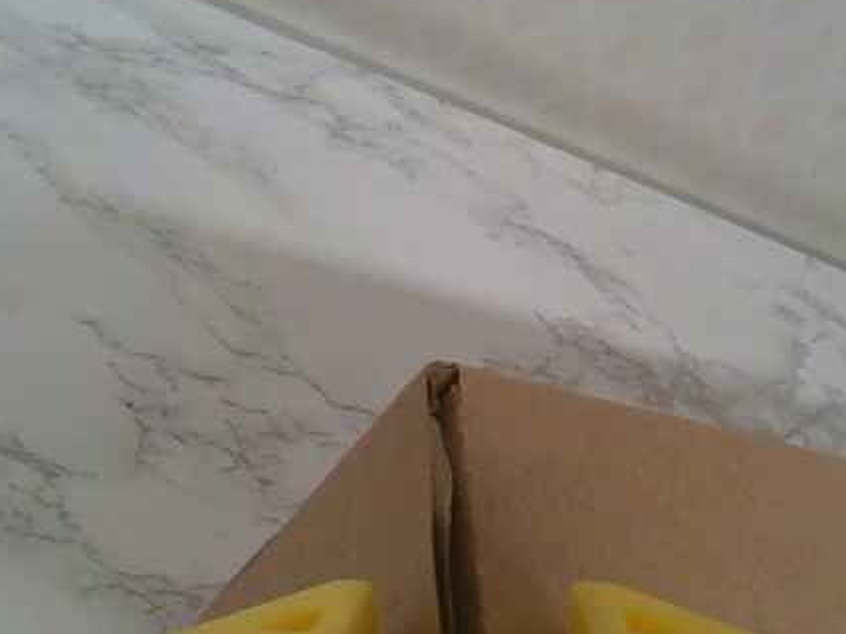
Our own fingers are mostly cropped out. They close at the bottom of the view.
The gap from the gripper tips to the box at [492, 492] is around 2 centimeters.
